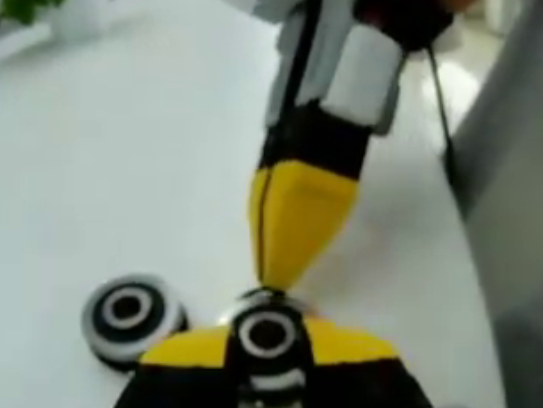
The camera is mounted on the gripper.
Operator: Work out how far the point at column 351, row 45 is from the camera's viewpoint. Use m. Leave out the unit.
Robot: 0.115
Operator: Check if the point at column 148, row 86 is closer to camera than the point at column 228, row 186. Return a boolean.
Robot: false
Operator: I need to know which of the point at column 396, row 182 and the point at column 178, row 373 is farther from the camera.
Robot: point at column 396, row 182
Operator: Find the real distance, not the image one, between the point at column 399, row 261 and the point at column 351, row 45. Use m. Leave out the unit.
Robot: 0.107
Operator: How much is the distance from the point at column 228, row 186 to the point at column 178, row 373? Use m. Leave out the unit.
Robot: 0.160
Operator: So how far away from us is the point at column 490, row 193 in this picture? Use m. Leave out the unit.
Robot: 0.218
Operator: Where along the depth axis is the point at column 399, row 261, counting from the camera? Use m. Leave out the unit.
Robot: 0.177
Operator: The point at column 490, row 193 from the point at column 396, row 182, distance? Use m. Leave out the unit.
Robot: 0.066
